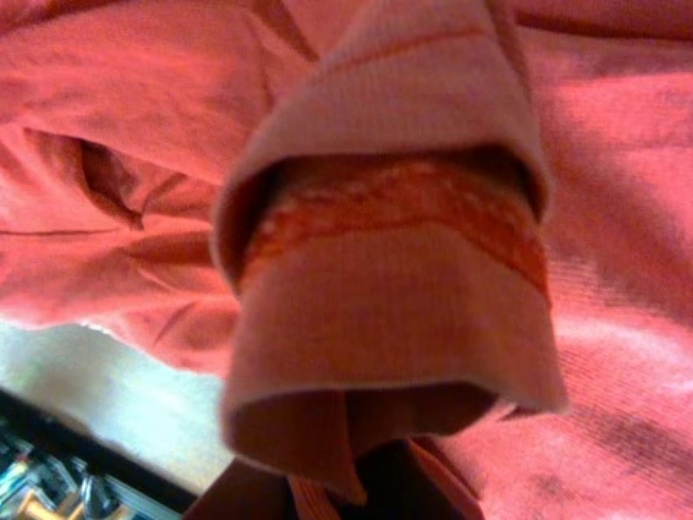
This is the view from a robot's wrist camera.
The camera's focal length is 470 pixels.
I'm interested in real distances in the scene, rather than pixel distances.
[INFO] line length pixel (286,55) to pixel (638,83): 8.2 centimeters
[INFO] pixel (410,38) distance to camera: 8.6 centimeters
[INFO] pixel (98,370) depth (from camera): 33.3 centimeters
